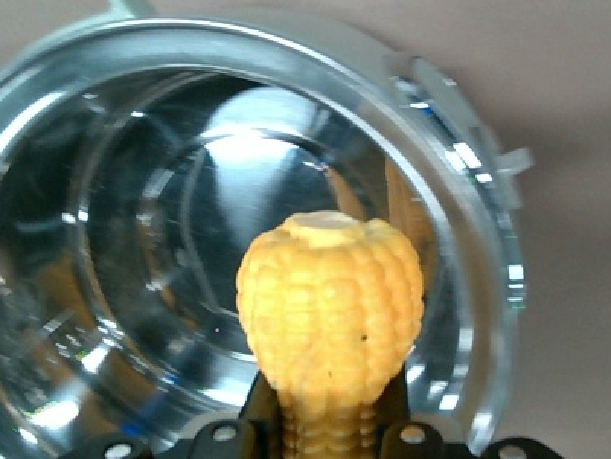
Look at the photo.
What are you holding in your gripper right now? A yellow corn cob
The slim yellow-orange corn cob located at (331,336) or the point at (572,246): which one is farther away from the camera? the point at (572,246)
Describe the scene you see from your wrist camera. A yellow corn cob is held between dark gripper fingers at the bottom of the view. Behind it is an open, shiny metal pot with bright reflections on its inner walls. The pot sits on a plain, grayish-beige surface.
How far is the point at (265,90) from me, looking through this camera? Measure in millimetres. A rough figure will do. 273 mm
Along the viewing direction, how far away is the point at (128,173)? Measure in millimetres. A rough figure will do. 295 mm
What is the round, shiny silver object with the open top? A metal pot
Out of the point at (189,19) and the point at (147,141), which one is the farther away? the point at (147,141)
